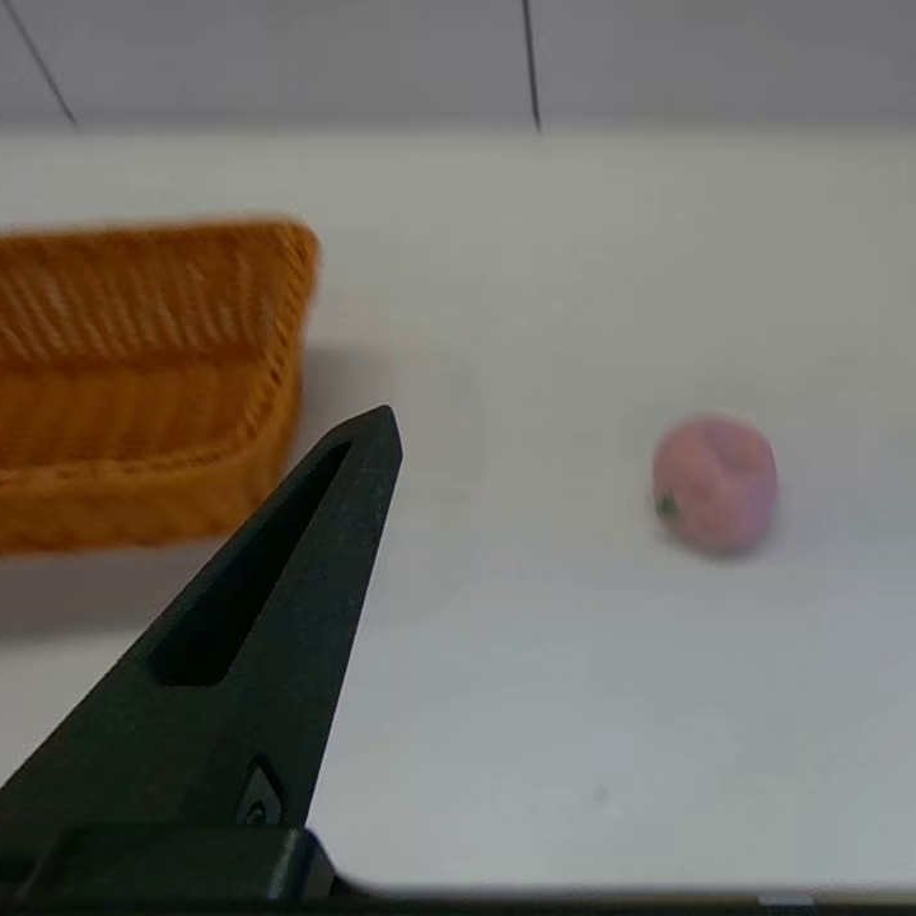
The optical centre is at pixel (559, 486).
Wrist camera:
<question>What is the 3D position of the smooth pink peach relative to the camera, given as x, y, z in cm with axes x right, y up, z backward?</question>
<answer>(8.2, 1.4, -44.1)</answer>
